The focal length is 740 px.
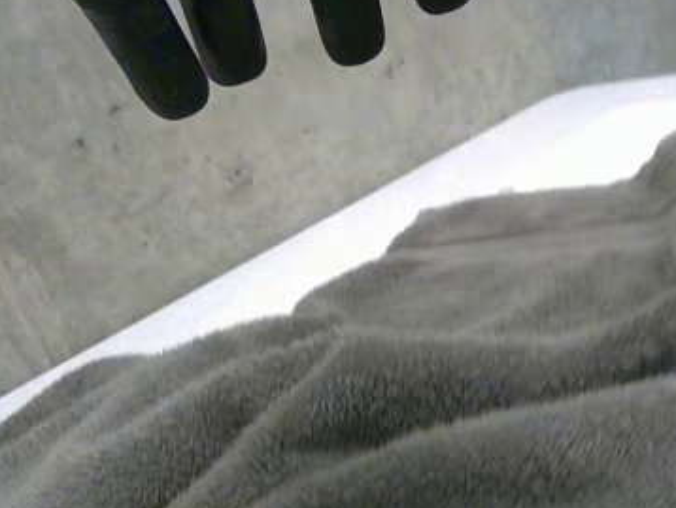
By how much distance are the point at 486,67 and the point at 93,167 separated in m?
0.448

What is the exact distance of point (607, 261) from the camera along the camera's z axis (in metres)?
0.364

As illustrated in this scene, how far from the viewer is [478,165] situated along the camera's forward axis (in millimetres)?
703

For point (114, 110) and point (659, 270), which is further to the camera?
point (114, 110)

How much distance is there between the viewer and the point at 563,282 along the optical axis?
366 mm

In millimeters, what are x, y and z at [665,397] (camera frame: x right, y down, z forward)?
(99, 43, 214)

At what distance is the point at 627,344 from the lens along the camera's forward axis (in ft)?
0.866

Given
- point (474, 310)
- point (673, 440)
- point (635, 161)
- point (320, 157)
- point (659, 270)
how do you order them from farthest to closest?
point (320, 157), point (635, 161), point (474, 310), point (659, 270), point (673, 440)

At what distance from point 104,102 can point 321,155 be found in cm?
20.6

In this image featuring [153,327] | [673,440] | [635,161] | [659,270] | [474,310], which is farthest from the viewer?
[153,327]

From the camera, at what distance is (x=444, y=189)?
67.1cm

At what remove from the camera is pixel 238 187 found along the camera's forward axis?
2.274ft

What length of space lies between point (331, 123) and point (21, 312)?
0.321 m

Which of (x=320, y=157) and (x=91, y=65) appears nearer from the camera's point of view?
(x=91, y=65)

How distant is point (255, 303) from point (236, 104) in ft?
0.679

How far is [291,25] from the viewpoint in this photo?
708mm

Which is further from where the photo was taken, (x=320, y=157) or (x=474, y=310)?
(x=320, y=157)

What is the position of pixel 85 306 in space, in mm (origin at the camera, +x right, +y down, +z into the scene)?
(-201, 42, 633)

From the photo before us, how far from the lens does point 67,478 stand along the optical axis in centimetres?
26.8

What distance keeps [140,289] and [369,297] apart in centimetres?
28.0

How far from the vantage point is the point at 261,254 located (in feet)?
2.323

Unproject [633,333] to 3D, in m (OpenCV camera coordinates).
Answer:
(0.111, 0.030, 0.268)

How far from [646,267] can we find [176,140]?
444 millimetres
